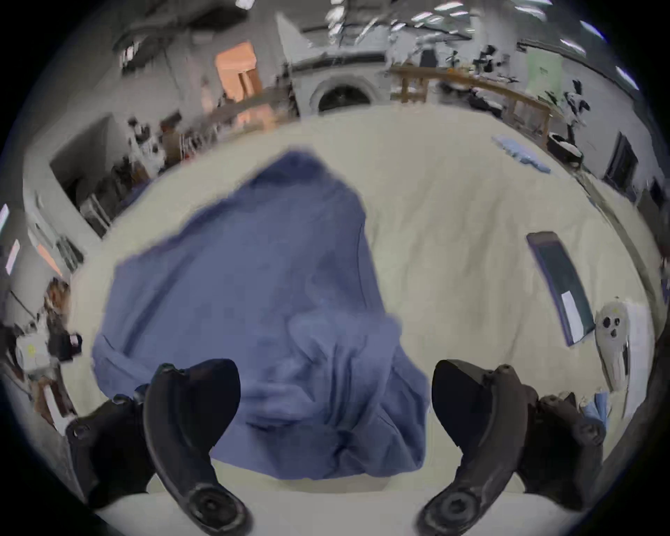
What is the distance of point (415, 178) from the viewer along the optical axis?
291mm

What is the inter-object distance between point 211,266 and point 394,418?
298 millimetres

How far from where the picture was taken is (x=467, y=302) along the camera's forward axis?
173mm

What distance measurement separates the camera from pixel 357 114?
0.564 meters

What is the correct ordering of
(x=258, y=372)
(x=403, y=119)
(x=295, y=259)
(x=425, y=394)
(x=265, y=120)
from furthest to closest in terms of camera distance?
(x=265, y=120), (x=403, y=119), (x=295, y=259), (x=258, y=372), (x=425, y=394)

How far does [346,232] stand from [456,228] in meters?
0.145

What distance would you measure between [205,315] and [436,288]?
28.0 cm

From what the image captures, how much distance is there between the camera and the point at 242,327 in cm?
20.5

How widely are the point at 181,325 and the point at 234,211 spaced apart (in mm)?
208

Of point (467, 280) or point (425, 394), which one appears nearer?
point (425, 394)

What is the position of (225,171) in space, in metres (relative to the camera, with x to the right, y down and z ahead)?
(-0.311, -0.274, 0.469)

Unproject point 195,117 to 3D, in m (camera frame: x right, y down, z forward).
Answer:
(-1.094, -1.179, 0.996)

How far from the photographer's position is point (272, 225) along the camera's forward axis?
278mm

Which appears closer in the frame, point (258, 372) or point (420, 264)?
point (258, 372)

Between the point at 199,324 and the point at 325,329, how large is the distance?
17.3 cm

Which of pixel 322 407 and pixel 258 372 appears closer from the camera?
pixel 322 407

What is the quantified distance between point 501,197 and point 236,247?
43.1cm

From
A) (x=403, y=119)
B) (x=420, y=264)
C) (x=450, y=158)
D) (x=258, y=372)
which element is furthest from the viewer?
(x=403, y=119)

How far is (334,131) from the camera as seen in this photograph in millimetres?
479

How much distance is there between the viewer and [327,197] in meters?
0.287

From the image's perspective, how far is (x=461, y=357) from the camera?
0.148m

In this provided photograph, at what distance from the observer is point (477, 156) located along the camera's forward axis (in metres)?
0.314

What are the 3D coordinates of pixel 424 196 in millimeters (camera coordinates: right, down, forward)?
(133, -105, 263)
